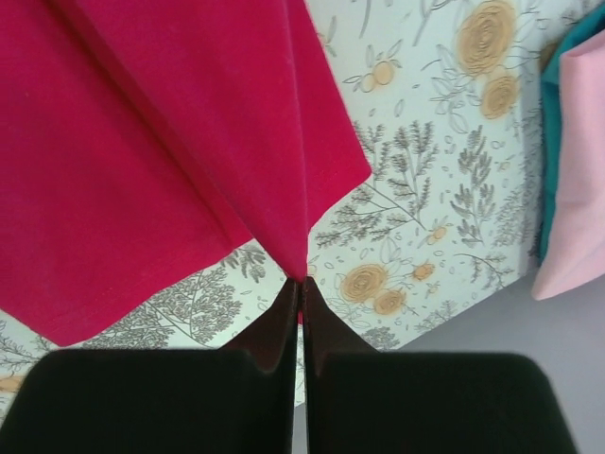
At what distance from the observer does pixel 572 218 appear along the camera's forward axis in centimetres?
26.3

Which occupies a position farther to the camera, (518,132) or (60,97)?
(518,132)

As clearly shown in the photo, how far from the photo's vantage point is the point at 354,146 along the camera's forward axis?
0.22 m

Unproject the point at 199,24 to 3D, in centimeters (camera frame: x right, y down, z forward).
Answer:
(-4.2, -8.5, 15.2)

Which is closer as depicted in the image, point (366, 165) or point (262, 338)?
point (262, 338)

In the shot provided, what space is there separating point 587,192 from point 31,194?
0.32 meters

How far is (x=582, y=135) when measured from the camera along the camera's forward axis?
0.22m

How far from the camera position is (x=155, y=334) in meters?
0.26

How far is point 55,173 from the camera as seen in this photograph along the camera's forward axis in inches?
6.81

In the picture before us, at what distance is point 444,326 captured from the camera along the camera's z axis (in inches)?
14.61

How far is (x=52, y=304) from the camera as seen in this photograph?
20.2 centimetres

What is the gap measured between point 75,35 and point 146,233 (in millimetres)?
98

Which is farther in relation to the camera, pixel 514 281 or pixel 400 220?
pixel 514 281

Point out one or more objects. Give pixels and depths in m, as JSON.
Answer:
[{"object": "pink t-shirt", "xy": [579, 161], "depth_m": 0.231}]

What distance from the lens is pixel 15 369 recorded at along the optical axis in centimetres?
23.5

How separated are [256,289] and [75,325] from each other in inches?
4.39

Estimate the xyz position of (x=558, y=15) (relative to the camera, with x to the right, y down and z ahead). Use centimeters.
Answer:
(15.1, -12.7, 21.7)

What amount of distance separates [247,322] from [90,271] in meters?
0.12
